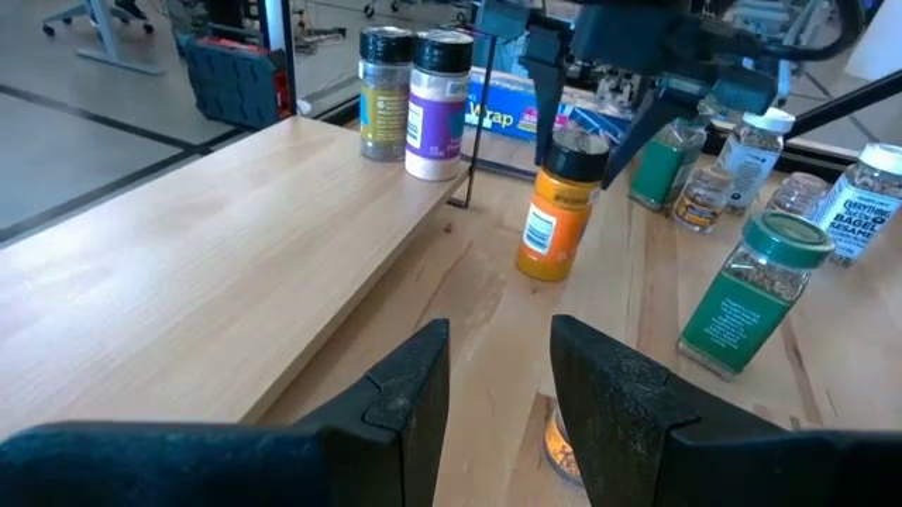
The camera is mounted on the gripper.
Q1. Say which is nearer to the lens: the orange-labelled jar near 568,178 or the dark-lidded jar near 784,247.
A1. The dark-lidded jar.

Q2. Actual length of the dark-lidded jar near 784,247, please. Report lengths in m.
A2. 0.108 meters.

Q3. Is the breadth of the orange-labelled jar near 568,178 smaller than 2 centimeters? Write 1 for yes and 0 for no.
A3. 0

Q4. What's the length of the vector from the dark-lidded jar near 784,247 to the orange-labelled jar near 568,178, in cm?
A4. 12.9 centimeters.

